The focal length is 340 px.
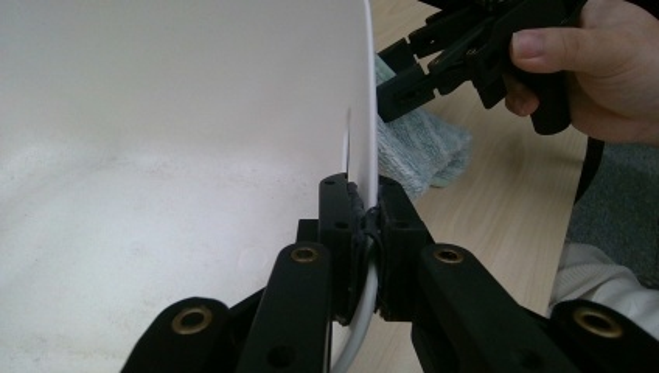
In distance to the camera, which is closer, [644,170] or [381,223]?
[381,223]

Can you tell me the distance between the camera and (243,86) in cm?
22.1

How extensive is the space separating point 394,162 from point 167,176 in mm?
168

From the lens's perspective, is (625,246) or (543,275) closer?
(543,275)

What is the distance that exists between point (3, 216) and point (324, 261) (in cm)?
26.6

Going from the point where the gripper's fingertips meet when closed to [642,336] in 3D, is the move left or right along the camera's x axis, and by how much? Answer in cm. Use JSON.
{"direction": "right", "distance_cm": 4.1}

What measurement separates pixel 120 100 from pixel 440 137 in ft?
0.792

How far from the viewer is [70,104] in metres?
0.240

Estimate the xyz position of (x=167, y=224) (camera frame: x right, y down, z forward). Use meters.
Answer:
(-0.111, 0.026, 0.230)

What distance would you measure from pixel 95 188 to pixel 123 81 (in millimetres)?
79

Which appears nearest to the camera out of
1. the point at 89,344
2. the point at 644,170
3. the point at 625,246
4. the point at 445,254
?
the point at 445,254

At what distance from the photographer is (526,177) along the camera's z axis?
0.285m

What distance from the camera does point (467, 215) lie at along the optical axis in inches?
10.20

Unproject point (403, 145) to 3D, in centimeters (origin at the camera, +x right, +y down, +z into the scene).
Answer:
(5.6, -3.2, 25.9)

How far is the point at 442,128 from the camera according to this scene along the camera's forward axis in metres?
0.275

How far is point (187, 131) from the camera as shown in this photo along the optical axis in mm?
246

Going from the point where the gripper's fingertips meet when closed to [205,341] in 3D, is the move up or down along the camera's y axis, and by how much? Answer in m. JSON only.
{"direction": "down", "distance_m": 0.018}

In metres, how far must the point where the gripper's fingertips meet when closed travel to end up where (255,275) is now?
0.121

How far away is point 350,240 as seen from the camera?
8.2 cm

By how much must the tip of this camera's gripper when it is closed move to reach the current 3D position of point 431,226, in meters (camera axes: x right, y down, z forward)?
(0.066, 0.022, 0.137)

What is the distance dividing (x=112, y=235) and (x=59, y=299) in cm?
4.6

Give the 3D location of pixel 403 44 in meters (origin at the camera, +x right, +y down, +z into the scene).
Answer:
(0.056, -0.109, 0.258)

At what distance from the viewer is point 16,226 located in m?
0.223

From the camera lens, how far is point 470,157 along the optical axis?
11.50 inches

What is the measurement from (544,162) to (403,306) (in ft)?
0.918

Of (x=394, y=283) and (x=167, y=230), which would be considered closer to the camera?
(x=394, y=283)

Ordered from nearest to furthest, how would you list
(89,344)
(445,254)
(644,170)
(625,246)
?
(445,254) → (89,344) → (625,246) → (644,170)
